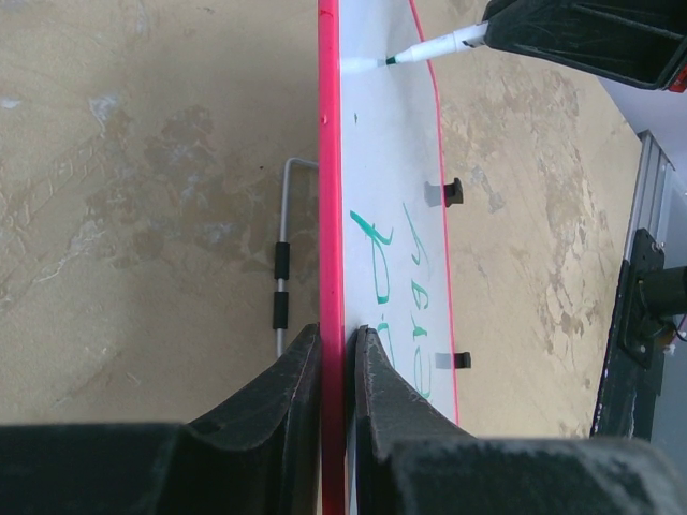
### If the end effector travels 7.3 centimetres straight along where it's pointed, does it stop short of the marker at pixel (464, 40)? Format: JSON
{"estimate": true}

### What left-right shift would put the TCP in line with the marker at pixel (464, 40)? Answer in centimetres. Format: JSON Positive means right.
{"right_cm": 5.4}

